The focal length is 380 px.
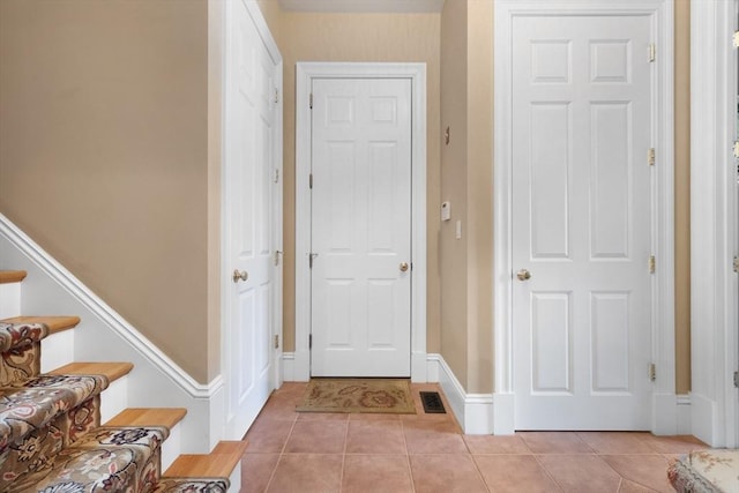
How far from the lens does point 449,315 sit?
2.62 m

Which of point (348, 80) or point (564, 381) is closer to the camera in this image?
point (564, 381)

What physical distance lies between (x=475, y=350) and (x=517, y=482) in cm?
64

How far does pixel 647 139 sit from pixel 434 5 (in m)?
1.77

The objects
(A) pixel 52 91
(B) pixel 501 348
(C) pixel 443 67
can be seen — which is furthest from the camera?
(C) pixel 443 67

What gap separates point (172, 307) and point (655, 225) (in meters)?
2.49

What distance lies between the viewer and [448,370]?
259 centimetres

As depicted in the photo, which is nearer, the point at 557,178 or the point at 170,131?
the point at 170,131

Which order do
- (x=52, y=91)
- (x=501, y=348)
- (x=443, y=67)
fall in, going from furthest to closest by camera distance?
(x=443, y=67), (x=501, y=348), (x=52, y=91)

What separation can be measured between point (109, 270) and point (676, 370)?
2.89 meters

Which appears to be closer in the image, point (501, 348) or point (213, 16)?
point (213, 16)

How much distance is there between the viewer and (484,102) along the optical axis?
212 cm

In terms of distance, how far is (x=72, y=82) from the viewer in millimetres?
1577

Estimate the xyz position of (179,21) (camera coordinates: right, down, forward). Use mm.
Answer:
(-780, -925, 1581)

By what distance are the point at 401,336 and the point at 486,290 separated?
1021 mm

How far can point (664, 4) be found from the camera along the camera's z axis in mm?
2131

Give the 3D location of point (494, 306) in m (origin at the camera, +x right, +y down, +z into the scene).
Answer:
(0.69, 0.33, 2.12)

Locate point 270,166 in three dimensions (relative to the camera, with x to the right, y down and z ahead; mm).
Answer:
(-679, -548, 2648)

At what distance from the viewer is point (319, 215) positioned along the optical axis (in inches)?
116

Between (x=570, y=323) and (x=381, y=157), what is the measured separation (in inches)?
67.9

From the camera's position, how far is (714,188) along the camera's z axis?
203cm

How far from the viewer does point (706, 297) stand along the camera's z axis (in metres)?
2.05

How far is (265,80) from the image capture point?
2500mm
